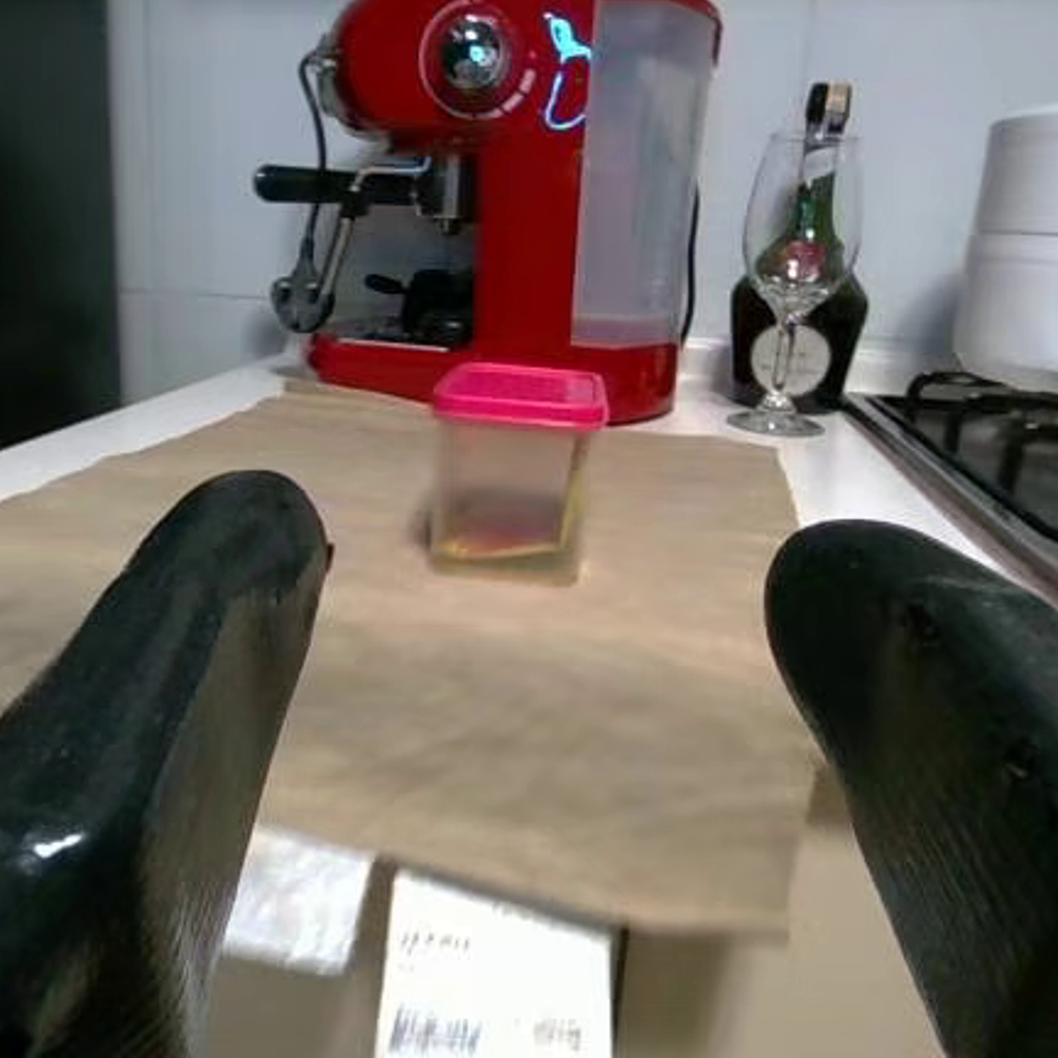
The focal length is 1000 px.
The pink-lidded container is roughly 5.4 cm across.
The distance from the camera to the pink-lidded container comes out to 36.2 cm.
